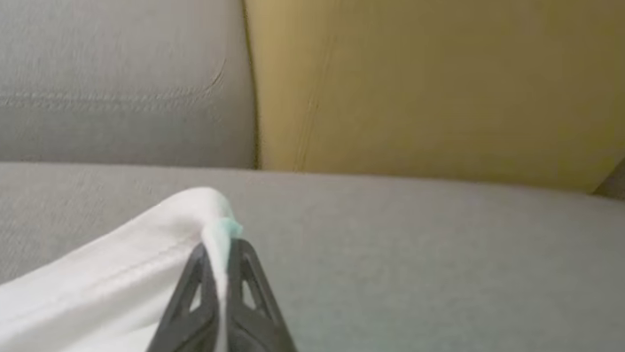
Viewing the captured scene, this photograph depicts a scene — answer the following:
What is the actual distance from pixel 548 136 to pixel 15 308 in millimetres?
374

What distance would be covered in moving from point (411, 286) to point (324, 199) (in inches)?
2.82

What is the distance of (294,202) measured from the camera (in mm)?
251

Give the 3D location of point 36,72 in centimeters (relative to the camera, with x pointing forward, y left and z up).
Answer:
(34.5, 23.3, 9.1)

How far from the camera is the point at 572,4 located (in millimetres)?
302

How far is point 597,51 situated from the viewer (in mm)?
329

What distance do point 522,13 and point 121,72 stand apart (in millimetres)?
297

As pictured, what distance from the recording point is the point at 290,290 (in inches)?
7.66

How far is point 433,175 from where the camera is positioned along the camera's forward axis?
1.248ft

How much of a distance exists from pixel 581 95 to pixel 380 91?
0.139 metres

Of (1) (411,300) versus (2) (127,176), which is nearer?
(1) (411,300)

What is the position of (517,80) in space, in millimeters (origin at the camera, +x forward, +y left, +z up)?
(333, -134, 63)

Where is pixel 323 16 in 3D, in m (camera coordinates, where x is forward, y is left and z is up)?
(0.317, -0.006, 0.108)

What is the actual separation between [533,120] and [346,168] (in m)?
0.135

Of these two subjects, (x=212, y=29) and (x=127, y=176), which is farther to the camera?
(x=212, y=29)

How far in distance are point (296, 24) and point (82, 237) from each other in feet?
0.752

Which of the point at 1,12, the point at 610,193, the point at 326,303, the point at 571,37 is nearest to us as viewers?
the point at 326,303

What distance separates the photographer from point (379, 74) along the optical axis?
324 millimetres

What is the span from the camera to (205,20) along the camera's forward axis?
0.464 m

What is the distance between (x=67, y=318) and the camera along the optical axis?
0.435 ft

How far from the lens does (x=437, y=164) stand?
0.375m

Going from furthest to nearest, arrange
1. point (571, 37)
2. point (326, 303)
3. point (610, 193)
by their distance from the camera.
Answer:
point (610, 193) > point (571, 37) > point (326, 303)
